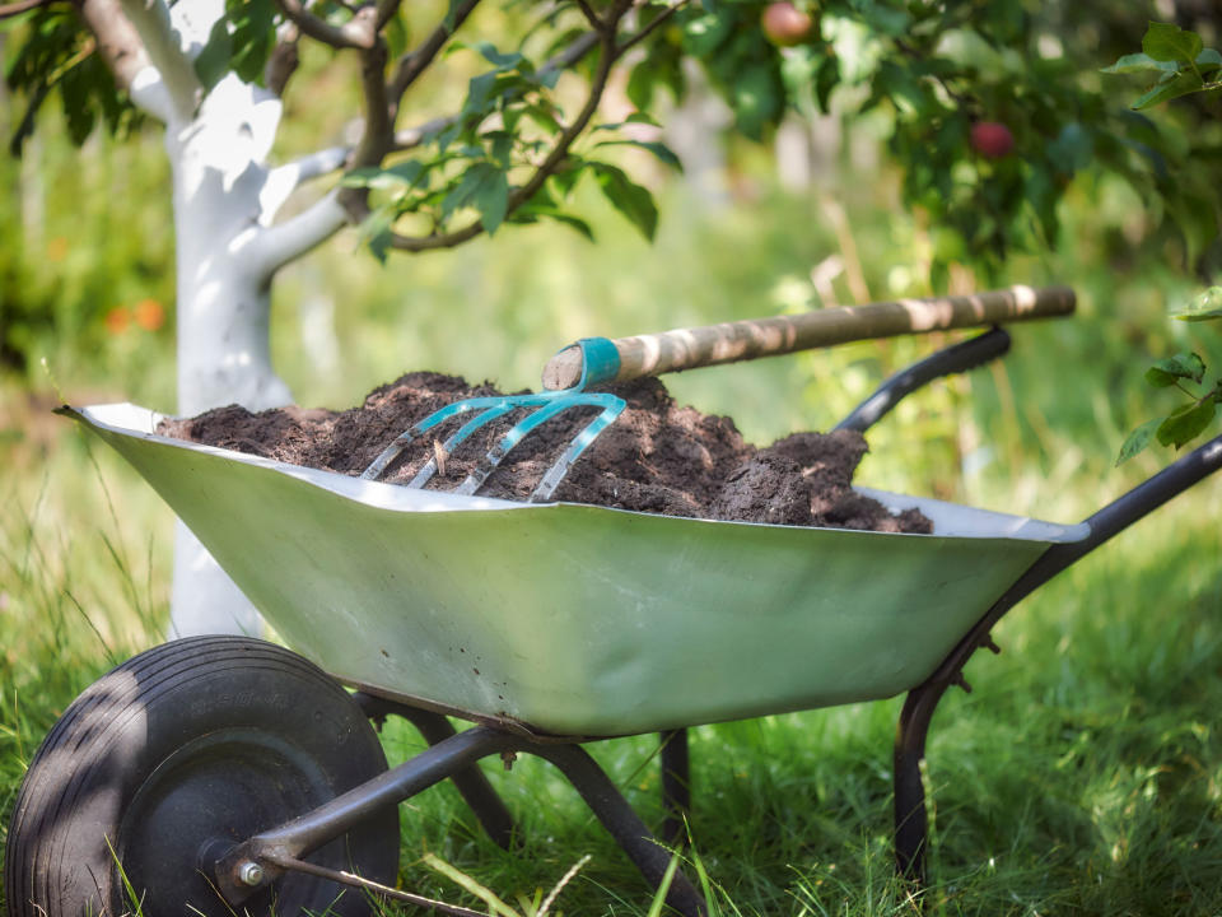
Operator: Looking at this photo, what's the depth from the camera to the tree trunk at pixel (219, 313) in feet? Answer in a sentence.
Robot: In this image, the depth of the tree trunk at pixel (219, 313) is roughly 6.3 feet.
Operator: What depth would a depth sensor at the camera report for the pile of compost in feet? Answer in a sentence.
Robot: Along the camera's viewing axis, the pile of compost is 4.8 feet out.
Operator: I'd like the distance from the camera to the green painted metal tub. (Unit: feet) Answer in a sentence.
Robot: Looking through the camera, the green painted metal tub is about 4.3 feet away.
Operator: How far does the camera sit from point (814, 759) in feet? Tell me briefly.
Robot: The distance from the camera to point (814, 759) is 6.7 feet.
